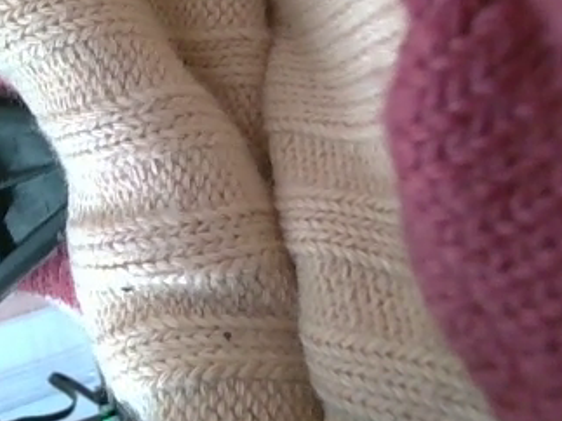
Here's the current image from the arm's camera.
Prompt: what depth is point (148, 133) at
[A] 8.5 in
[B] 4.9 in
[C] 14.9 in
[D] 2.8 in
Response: D

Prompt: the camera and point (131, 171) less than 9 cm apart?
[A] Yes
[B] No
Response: A

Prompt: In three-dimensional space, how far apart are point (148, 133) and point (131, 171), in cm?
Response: 0.4 cm

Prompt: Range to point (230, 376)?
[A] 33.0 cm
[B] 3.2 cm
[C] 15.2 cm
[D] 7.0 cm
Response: D

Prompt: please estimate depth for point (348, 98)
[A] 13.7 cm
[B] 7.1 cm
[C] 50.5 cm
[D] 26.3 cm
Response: B

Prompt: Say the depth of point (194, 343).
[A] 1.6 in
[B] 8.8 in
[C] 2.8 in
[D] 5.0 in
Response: C

